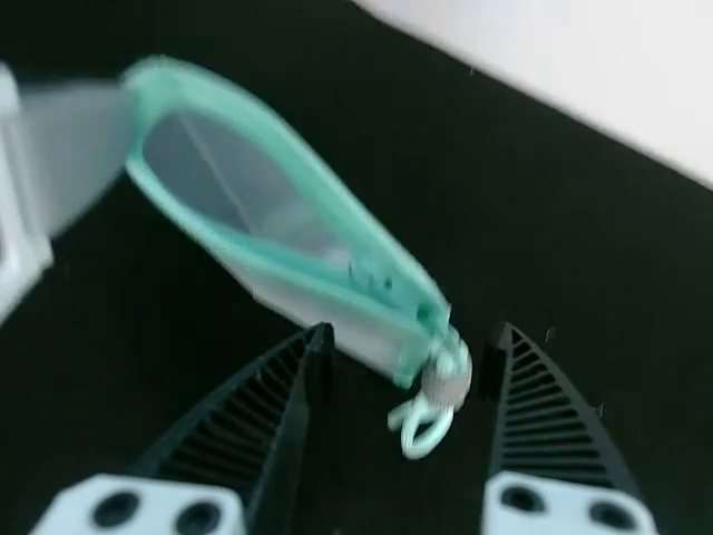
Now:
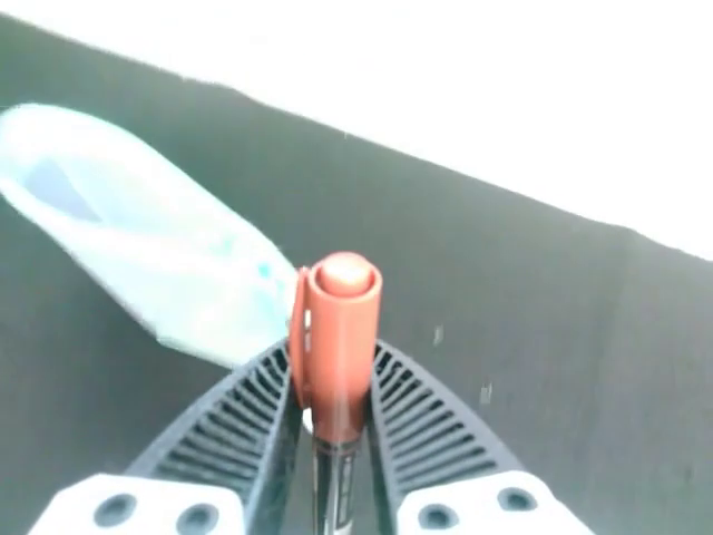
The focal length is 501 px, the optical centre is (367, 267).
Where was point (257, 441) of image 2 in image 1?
on the gripper
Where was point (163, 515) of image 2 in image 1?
on the gripper
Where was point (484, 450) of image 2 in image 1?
on the gripper
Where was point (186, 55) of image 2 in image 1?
out of view
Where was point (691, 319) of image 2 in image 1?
out of view
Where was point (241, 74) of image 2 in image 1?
out of view
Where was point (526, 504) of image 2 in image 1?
on the gripper
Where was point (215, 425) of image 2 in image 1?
on the gripper
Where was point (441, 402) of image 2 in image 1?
on the gripper
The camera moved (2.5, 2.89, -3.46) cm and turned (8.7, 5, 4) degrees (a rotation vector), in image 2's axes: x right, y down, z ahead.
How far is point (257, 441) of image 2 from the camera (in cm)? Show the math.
Same point in image 1: it moves with the camera, so can't triangulate
Estimated depth ≈ 9.4 cm
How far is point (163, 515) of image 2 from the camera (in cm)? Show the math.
Same point in image 1: it moves with the camera, so can't triangulate
Estimated depth ≈ 7.2 cm
